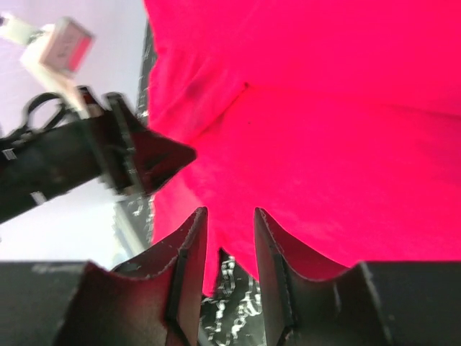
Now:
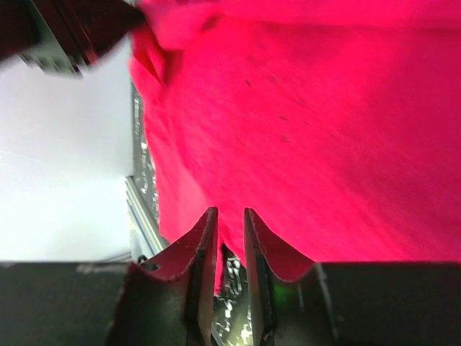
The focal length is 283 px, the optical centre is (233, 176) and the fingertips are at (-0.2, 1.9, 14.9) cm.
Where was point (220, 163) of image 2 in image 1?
[222, 182]
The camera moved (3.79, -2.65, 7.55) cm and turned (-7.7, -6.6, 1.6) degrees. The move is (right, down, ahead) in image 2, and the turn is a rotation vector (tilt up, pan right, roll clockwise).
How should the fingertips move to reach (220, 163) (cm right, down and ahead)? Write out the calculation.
Same point in image 1: (222, 182)
Lens distortion: small
Without the rotation = (222, 182) rotated by (7.7, 6.6, -1.6) degrees = (254, 144)
Shift in x = 254 - 220 = 34 px
Pixels from centre = 254 - 233 = 21 px
Depth = (focal length * move right - pixels from centre * move ahead) / shift = (283 * 3.79 - 21 * 7.55) / 34 = (1072.57 - 158.55) / 34 = 914.02 / 34 = 26.9 cm
Right of the camera = (x - centre x) * depth / focal length = (220 - 233) * 26.9 / 283 = -1.2 cm
Down from the camera = (y - centre y) * depth / focal length = (163 - 176) * 26.9 / 283 = -1.2 cm
From the fingertips = (right, down, depth) - fingertips = (-1.2, -1.2, 26.9) - (-0.2, 1.9, 14.9) = (-1.0, -3.1, 12.0) cm
Would the fingertips close on that exact spot? no
